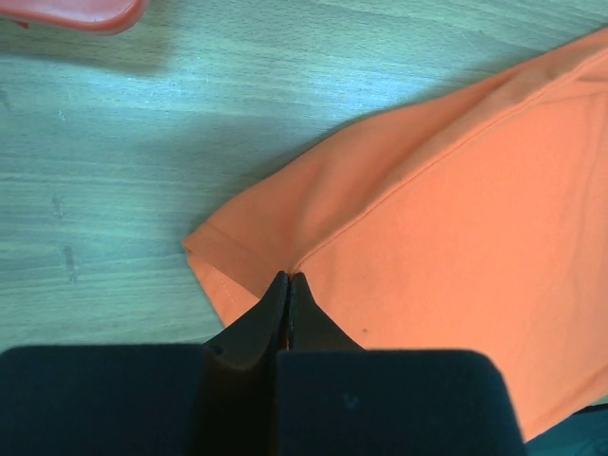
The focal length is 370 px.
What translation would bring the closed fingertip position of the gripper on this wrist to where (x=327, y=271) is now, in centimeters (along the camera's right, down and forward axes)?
(2.0, 0.7, 9.5)

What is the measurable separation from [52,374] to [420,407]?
0.105 ft

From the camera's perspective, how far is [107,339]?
233 millimetres

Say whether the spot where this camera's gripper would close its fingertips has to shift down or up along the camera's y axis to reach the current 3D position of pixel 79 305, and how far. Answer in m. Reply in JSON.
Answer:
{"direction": "down", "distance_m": 0.025}

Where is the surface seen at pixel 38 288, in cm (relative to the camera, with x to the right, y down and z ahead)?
(-15.5, 3.2, 21.3)

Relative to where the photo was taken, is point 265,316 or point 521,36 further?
point 521,36

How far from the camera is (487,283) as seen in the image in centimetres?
29.4

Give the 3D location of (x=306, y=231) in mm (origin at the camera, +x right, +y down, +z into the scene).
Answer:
(0, -1, 219)

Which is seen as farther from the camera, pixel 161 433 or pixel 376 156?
pixel 376 156

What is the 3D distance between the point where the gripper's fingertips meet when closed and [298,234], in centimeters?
7.1

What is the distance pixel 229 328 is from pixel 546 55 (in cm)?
28.9

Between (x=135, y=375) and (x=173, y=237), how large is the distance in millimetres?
205

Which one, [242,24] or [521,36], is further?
[521,36]

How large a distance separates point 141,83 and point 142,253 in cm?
9.7

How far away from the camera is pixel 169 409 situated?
3.1 cm

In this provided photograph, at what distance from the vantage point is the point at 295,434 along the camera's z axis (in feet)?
0.096

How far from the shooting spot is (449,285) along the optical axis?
11.10 inches

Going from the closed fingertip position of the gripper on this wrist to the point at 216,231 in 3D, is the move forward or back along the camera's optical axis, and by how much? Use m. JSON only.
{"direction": "forward", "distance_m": 0.071}

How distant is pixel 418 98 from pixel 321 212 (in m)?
0.103

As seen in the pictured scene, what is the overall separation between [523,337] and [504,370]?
34mm

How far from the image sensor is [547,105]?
0.835 ft

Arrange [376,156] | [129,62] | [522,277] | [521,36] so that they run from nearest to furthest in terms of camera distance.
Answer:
[129,62], [376,156], [521,36], [522,277]

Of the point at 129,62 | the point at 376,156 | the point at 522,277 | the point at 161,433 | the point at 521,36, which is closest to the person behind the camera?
the point at 161,433

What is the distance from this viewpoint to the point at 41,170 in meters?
0.198

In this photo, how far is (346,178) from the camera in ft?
0.731

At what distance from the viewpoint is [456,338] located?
0.301m

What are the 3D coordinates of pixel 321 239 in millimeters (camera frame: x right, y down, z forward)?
(9, 4, 226)
